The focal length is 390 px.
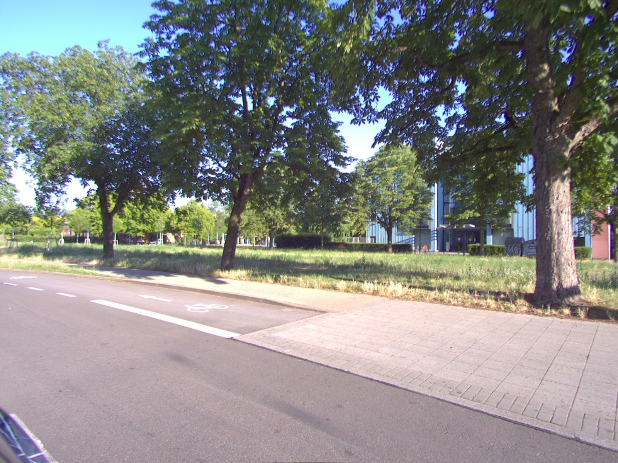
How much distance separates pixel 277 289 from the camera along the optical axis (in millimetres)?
9720

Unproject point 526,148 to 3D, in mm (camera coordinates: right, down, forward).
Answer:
(5905, -2193, 10430)

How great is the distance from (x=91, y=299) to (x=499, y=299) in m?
8.85

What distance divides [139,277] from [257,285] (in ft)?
15.3

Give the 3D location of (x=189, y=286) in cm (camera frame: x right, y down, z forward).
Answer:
(-316, 141, 1026)

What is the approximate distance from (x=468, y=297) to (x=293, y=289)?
4056 millimetres

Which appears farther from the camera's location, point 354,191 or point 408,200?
point 408,200

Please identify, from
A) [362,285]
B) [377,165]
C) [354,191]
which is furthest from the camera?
[377,165]

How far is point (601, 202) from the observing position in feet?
36.2

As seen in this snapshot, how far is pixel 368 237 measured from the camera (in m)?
54.1

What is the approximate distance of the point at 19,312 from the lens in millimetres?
7285

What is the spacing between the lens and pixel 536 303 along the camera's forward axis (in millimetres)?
7201

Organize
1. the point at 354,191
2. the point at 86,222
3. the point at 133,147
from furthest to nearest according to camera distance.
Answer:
the point at 86,222 → the point at 133,147 → the point at 354,191

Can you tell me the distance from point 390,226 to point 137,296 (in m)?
30.4

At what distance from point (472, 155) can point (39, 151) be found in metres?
18.4

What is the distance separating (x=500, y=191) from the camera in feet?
42.5

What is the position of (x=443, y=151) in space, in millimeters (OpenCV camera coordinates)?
(4302, -2483, 12295)

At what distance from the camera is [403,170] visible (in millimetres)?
34135

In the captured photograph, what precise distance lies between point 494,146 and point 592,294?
22.4 ft

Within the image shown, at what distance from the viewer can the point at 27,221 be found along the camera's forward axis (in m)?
35.4

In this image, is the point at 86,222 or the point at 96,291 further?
the point at 86,222

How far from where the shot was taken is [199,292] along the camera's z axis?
9.68 metres

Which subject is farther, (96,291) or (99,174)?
(99,174)
